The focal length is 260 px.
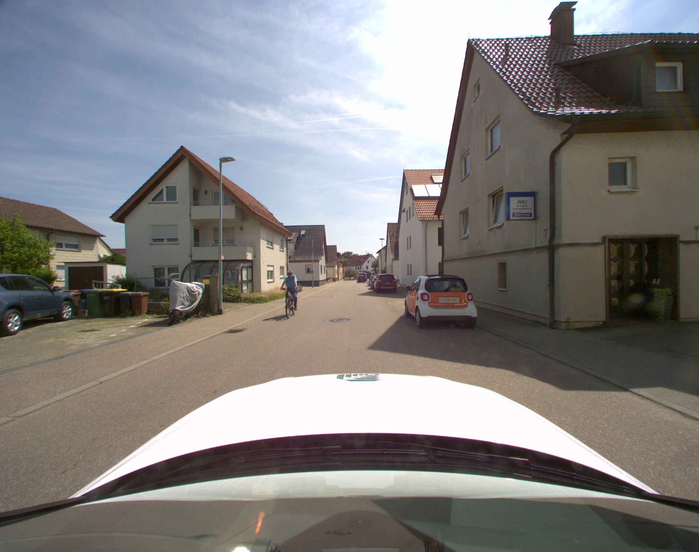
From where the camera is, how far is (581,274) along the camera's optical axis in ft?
21.5

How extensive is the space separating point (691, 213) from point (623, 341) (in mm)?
4168

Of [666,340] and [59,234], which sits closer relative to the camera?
[666,340]

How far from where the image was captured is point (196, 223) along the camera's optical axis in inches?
718

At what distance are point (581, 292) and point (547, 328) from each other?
1.20 metres

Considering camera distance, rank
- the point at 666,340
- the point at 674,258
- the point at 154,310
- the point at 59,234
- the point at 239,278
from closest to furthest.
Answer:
the point at 666,340 → the point at 674,258 → the point at 154,310 → the point at 239,278 → the point at 59,234

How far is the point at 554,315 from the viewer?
6.72m

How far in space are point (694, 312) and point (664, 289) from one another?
1.01 m

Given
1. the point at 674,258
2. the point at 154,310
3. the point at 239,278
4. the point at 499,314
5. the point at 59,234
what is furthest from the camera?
the point at 59,234

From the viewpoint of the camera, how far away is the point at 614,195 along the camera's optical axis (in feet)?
21.5

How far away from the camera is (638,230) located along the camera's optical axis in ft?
21.5

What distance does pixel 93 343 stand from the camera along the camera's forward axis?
626 cm

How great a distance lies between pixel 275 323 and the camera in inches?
349

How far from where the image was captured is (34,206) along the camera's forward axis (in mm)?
24624

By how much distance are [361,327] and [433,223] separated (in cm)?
1567

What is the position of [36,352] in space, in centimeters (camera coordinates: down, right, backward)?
(161, -663, -545)

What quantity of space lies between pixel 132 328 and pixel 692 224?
607 inches

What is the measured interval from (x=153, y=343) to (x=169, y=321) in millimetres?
2607

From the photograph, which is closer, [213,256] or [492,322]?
[492,322]

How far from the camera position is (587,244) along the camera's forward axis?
6.48 metres

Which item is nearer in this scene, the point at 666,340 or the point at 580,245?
the point at 666,340

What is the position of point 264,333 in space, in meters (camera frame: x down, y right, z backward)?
(1.61, -2.48, -7.23)

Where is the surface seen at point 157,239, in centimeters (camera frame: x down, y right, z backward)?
(-262, -1510, -2007)
